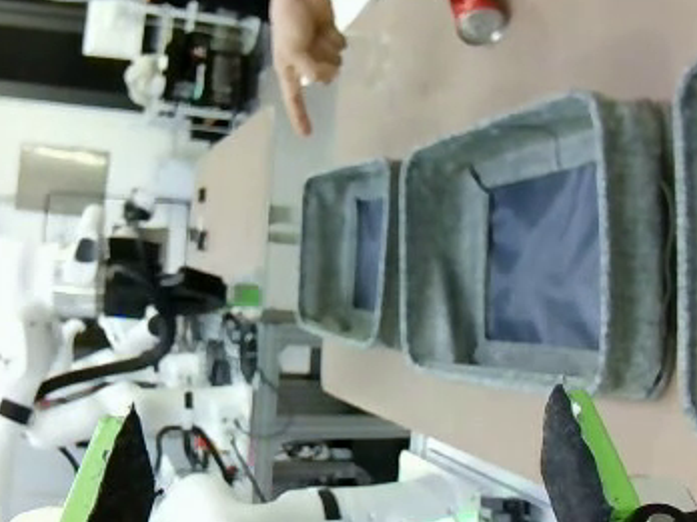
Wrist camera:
Query: Point <275, 211> — depth?
A. 3554 mm B. 2002 mm
Result: B
Query: Length of the straight line joining point <319, 421> and point <63, 291>?
A. 1439 mm B. 2870 mm C. 5724 mm D. 721 mm
Result: A
Query: closest to cam between point <377, 403> and point <63, 291>?
A. point <377, 403> B. point <63, 291>
Result: B
Query: Which of point <319, 421> and point <517, 453> is the camera farther from?
A. point <517, 453> B. point <319, 421>
Result: B
Query: Which is nearer in depth, point <545, 25> or point <345, 135>?
A. point <545, 25> B. point <345, 135>
Result: A
